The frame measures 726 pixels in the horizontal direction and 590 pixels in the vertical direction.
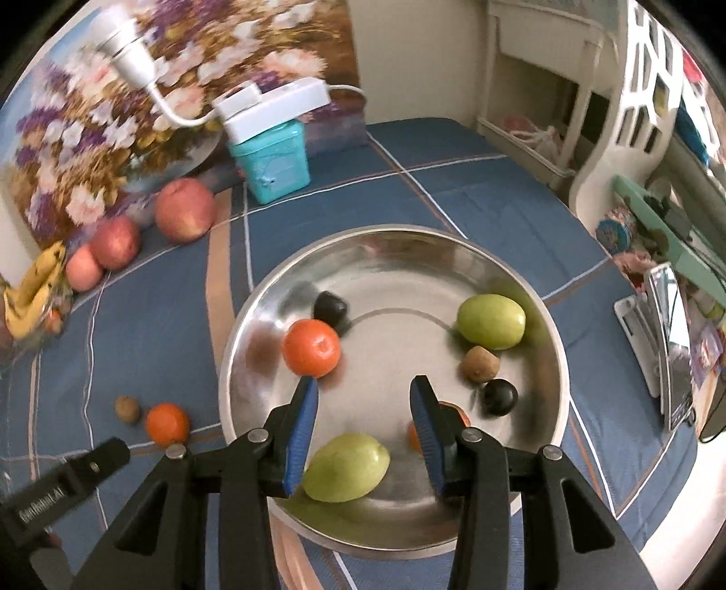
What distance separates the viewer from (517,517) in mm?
129

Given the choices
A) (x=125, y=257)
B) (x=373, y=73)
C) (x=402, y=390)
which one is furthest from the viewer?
(x=373, y=73)

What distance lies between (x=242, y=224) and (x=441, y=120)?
0.401 m

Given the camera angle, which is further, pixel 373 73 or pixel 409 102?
pixel 409 102

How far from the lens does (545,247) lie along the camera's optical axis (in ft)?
0.802

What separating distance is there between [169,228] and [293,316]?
0.194m

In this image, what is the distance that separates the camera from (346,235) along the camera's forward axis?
0.218 meters

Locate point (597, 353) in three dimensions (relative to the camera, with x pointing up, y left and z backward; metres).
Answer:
(-0.037, -0.212, -0.182)

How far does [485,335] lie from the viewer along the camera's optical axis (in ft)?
0.578

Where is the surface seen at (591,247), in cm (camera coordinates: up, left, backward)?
(7.8, -27.6, -24.4)

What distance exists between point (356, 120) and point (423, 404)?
1.254 ft

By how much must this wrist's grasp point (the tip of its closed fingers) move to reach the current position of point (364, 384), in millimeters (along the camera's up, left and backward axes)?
(-15, -1, -63)

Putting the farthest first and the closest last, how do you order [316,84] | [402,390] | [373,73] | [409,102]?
[409,102] > [373,73] > [316,84] > [402,390]

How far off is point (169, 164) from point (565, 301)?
1.618 feet

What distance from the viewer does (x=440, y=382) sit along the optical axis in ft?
0.617

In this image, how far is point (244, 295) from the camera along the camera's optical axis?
227 millimetres

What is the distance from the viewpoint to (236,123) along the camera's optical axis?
0.212 m

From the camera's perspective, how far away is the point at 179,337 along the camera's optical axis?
213 mm

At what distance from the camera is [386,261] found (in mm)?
229

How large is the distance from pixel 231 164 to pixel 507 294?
0.366 m

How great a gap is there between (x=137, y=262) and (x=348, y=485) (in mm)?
360

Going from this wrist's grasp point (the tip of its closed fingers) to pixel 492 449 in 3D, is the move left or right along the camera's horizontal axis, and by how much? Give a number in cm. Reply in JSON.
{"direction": "right", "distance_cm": 3.7}

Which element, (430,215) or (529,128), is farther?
(529,128)

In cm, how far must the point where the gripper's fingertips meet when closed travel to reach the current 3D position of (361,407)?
6.1

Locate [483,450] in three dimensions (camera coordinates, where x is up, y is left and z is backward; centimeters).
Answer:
(-3.9, -3.5, -6.7)

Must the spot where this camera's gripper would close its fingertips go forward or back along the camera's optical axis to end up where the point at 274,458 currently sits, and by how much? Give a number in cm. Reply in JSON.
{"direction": "back", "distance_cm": 5.9}

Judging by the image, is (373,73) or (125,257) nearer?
(125,257)
